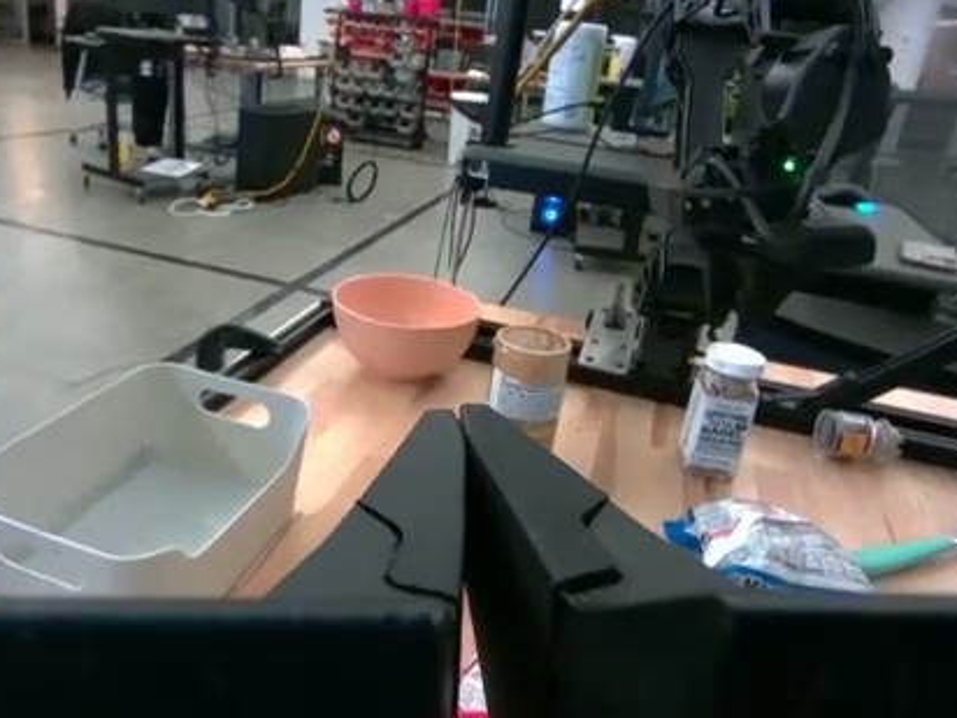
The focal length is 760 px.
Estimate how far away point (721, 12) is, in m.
0.724
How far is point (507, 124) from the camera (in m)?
1.297
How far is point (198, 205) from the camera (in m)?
4.615
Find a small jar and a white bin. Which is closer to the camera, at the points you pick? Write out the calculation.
Small jar: pixel (728, 382), depth ≈ 59.6 cm
White bin: pixel (133, 500), depth ≈ 52.4 cm
Compare the depths: 52.4 < 59.6
Closer: white bin
